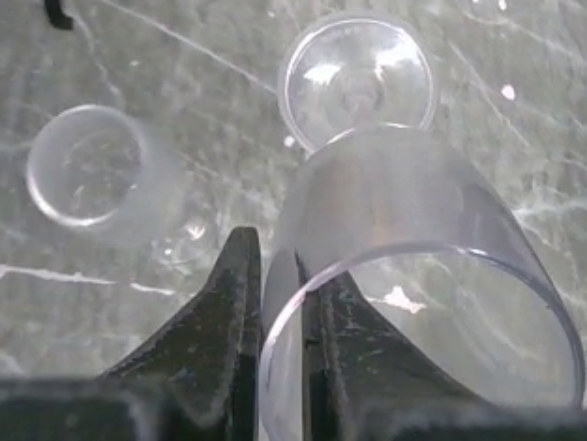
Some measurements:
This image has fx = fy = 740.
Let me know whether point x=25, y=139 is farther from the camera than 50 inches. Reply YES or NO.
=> NO
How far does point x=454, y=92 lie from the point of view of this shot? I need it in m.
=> It's 0.520 meters away.
